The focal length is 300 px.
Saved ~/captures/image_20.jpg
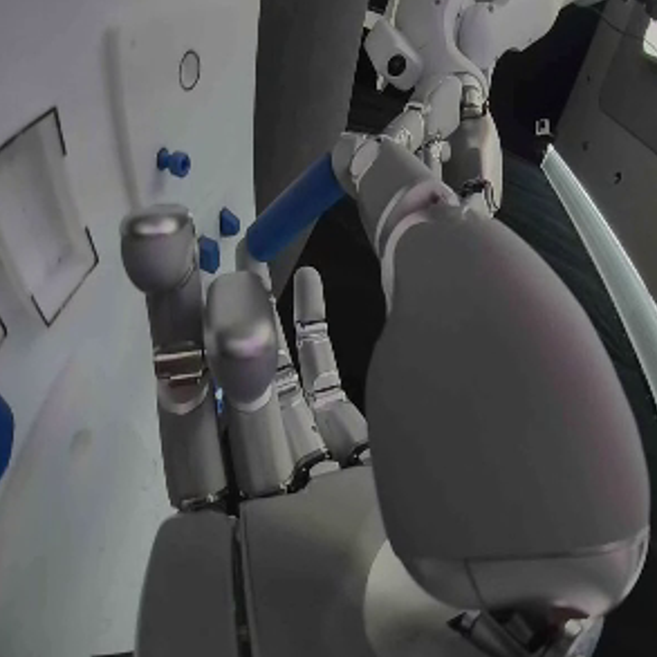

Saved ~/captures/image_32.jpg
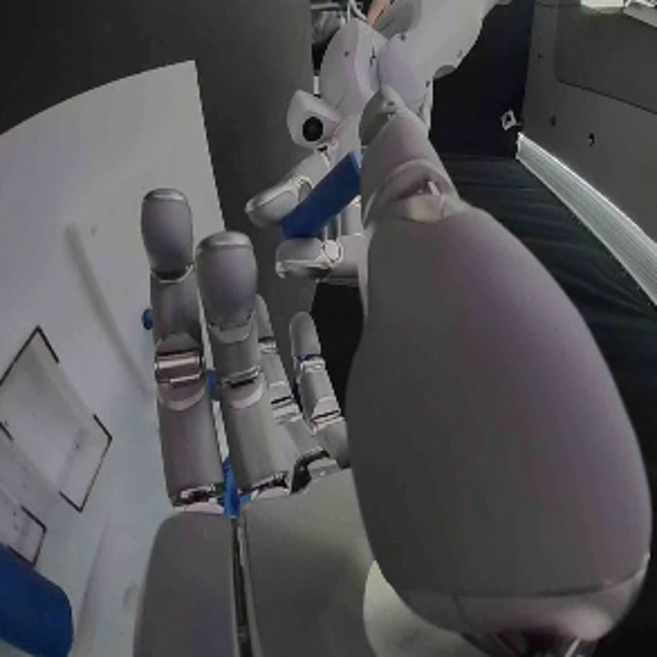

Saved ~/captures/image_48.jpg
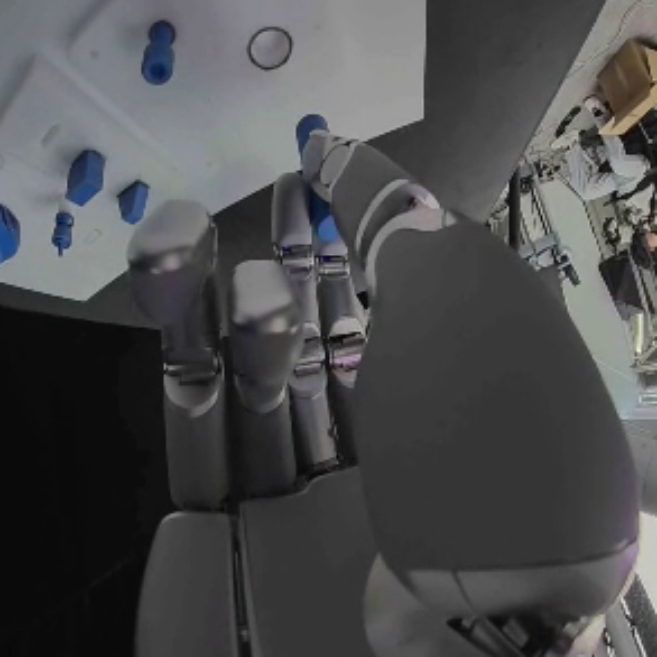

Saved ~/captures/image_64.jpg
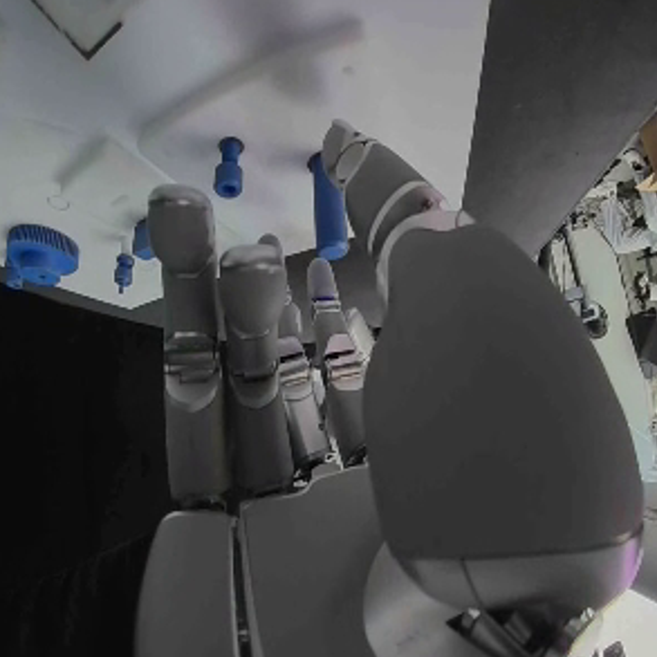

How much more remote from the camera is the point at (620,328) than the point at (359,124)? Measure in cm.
183.3
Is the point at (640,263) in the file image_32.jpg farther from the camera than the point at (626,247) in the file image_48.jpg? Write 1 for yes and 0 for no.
0
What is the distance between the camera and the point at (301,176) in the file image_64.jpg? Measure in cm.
15.9
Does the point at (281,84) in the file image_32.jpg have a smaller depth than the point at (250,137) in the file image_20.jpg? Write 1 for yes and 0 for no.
0
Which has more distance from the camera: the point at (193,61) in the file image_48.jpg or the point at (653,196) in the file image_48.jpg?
point at (653,196) in the file image_48.jpg
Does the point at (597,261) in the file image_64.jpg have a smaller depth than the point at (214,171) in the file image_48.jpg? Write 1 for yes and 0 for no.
0
